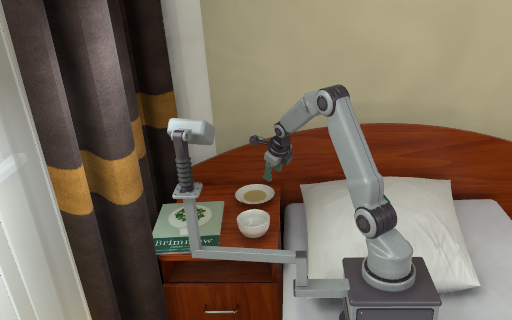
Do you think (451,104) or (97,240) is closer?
(97,240)

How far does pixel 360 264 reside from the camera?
112.5 centimetres

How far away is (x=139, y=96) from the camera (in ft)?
5.91

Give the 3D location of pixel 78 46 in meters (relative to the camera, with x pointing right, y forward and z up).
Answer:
(-0.431, 1.090, 0.276)

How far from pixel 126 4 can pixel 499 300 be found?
1561mm

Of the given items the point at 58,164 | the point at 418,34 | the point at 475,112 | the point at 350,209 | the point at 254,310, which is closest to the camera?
the point at 58,164

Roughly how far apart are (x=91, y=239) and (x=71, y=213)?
0.09 metres

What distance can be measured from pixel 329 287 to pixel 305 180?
799 millimetres

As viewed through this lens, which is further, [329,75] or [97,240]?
[329,75]

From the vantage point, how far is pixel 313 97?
1.10 metres

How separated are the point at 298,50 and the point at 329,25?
0.480 feet

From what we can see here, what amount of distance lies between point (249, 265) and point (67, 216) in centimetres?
64.1

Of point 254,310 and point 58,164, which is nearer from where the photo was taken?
point 58,164

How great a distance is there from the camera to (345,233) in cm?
135.9

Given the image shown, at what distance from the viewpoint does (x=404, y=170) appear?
177.9 centimetres

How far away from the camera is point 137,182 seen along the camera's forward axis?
1290 millimetres

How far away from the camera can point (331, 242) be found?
1.35 meters

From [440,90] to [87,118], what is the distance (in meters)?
1.31

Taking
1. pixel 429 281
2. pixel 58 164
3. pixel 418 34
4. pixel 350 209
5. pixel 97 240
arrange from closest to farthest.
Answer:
pixel 429 281 < pixel 58 164 < pixel 97 240 < pixel 350 209 < pixel 418 34

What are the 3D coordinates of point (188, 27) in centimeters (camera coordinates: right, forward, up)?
(-25.5, 169.4, 50.0)

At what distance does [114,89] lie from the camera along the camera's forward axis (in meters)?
1.15

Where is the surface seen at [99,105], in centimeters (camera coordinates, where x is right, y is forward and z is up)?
(-39.8, 114.3, 13.9)

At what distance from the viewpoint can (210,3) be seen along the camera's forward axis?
5.492 feet
